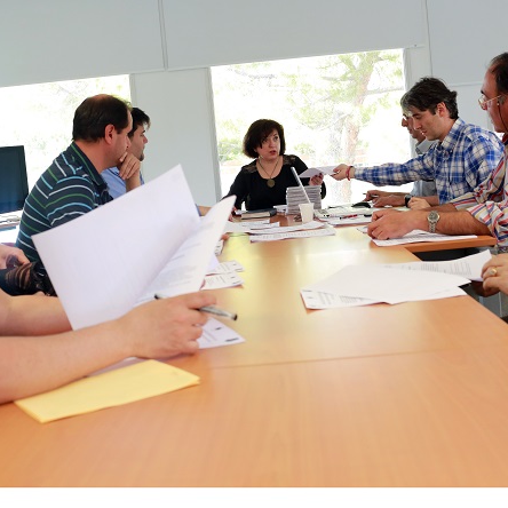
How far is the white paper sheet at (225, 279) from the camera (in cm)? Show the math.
Edge pixels: (202, 285), (243, 280)
Physical size: about 12.8 cm
Size in the image = sqrt((243 - 202)^2 + (285 - 280)^2) = 41 px
Focal length: about 690 px
Distance from the camera = focal length * physical size / size in the image = 690 * 12.8 / 41 = 215.4 cm
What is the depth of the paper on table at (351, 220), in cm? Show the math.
Edge pixels: (327, 222), (371, 220)
Physical size: about 23.8 cm
Size in the image = sqrt((371 - 327)^2 + (222 - 220)^2) = 44 px
Distance from the camera = focal length * physical size / size in the image = 690 * 23.8 / 44 = 373.2 cm
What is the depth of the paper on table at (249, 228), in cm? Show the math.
Edge pixels: (225, 228), (279, 226)
Physical size: about 30.0 cm
Size in the image = sqrt((279 - 225)^2 + (228 - 226)^2) = 54 px
Distance from the camera = focal length * physical size / size in the image = 690 * 30.0 / 54 = 383.3 cm
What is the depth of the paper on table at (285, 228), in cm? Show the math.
Edge pixels: (250, 234), (324, 223)
Physical size: about 38.0 cm
Size in the image = sqrt((324 - 250)^2 + (234 - 223)^2) = 75 px
Distance from the camera = focal length * physical size / size in the image = 690 * 38.0 / 75 = 349.6 cm
